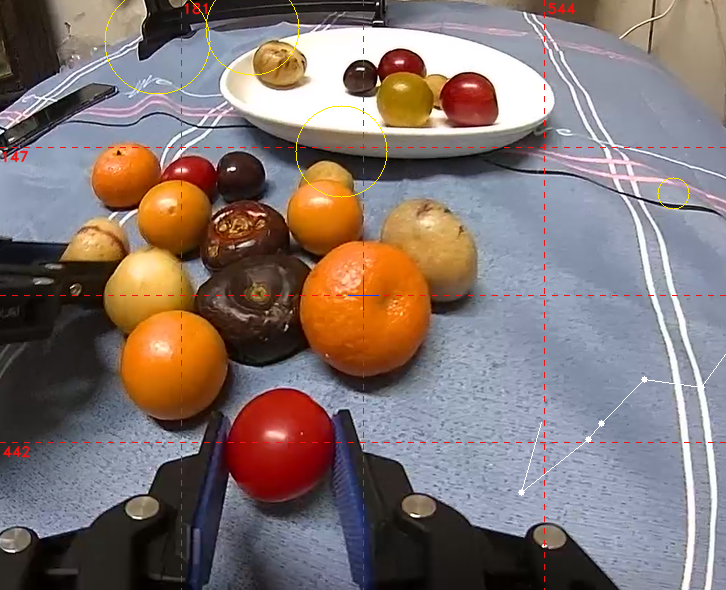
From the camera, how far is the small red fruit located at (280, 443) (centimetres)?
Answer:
about 9.9 cm
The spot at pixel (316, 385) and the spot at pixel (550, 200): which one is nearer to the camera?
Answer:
the spot at pixel (316, 385)
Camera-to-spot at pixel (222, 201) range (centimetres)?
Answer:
about 23.8 cm
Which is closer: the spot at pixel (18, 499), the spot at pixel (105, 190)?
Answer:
the spot at pixel (18, 499)
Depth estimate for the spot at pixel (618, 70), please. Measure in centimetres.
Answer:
about 40.6 cm
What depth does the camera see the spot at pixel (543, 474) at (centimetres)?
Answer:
about 13.2 cm
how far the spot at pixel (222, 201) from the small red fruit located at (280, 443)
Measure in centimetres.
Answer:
about 17.6 cm
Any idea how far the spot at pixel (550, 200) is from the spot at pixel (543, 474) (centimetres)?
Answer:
about 15.9 cm
